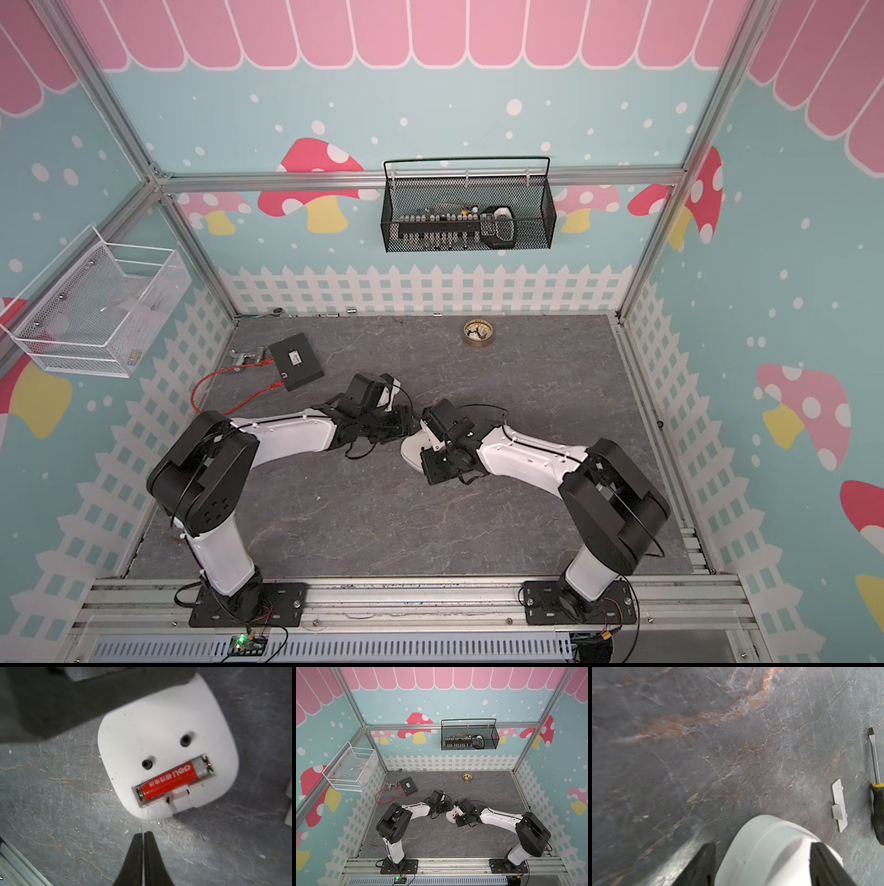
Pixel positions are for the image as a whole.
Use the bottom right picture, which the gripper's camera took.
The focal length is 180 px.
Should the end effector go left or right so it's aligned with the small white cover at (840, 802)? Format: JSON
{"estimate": "right"}
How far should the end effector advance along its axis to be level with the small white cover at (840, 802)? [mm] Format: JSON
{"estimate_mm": 93}
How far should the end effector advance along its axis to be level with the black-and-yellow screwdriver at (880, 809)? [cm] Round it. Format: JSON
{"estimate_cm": 12}
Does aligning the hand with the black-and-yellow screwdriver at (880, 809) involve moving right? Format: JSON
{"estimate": true}
